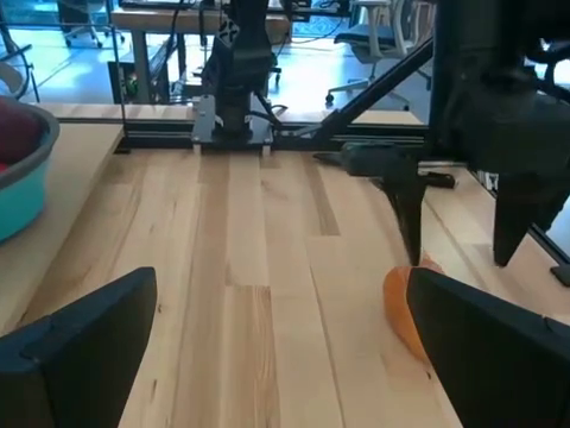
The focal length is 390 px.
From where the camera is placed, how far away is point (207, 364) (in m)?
0.300

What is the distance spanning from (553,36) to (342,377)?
26.7cm

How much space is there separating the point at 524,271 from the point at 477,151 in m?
0.245

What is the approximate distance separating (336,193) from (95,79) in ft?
10.987

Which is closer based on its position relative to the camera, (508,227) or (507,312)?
(507,312)

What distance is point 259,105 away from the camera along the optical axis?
2.051 ft

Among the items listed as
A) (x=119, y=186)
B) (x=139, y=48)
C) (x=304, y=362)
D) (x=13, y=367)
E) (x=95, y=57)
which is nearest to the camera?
(x=13, y=367)

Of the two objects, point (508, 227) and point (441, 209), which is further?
point (441, 209)

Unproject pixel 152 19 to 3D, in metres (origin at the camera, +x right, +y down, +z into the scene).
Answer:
(-0.594, -0.870, 1.678)

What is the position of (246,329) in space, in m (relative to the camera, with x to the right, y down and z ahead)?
(-0.034, 0.100, 0.331)

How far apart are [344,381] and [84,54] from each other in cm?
435.2

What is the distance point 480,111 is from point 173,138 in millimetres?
462

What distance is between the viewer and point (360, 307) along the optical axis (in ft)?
1.199

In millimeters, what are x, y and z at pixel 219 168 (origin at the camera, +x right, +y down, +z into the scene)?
(-97, -67, 559)

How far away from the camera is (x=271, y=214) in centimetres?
47.6

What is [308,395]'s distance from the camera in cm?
28.8

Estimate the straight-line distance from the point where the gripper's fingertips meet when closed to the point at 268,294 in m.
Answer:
0.264

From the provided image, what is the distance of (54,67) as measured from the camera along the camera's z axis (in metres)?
3.358

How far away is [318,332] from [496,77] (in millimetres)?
233

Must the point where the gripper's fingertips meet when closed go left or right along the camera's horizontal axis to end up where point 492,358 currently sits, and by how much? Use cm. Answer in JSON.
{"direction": "right", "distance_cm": 3.9}

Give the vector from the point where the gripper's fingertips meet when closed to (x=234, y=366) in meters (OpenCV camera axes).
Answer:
(-0.042, 0.101, 0.190)

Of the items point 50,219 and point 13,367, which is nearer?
point 13,367

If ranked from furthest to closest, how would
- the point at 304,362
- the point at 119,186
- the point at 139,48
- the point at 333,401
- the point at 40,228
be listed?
the point at 139,48
the point at 119,186
the point at 40,228
the point at 304,362
the point at 333,401

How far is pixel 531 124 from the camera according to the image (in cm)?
22.3

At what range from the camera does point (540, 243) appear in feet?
1.548

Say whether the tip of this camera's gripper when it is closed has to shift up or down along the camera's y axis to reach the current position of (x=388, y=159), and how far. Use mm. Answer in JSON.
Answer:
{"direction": "up", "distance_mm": 58}

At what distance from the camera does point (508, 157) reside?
231 mm
